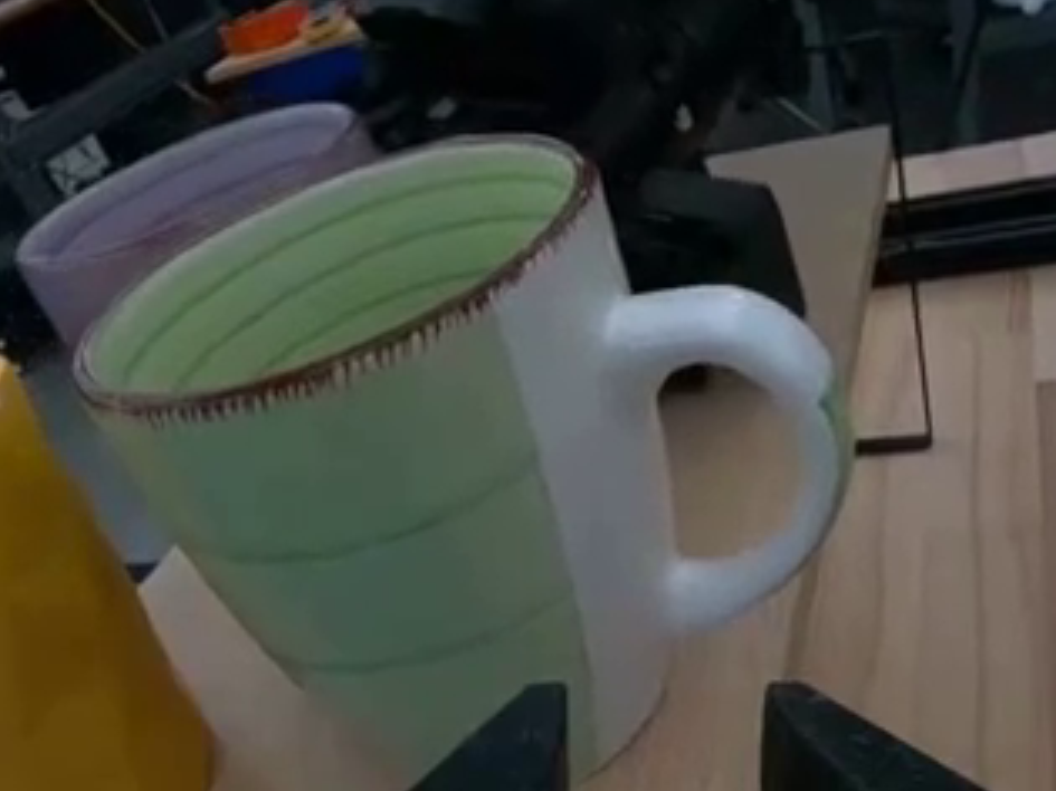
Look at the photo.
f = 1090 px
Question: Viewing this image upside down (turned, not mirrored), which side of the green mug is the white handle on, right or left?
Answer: left

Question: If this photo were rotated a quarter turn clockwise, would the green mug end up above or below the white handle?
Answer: above

